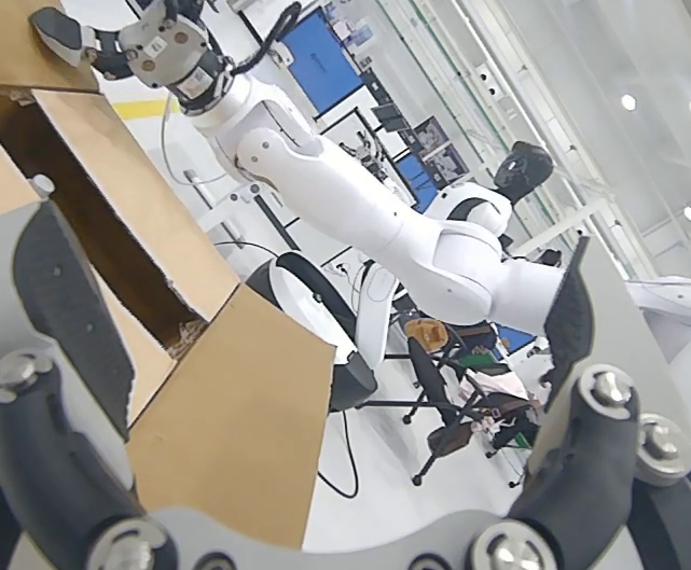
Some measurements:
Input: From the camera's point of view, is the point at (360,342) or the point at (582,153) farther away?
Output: The point at (582,153)
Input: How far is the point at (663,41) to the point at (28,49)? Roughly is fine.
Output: About 8.5 m
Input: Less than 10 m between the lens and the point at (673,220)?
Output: Yes
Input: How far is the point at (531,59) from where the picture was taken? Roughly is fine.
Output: About 7.6 m
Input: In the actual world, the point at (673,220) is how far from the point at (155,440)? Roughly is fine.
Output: About 9.0 m
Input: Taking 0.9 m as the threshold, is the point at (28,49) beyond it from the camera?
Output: No
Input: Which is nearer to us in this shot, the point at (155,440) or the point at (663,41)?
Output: The point at (155,440)
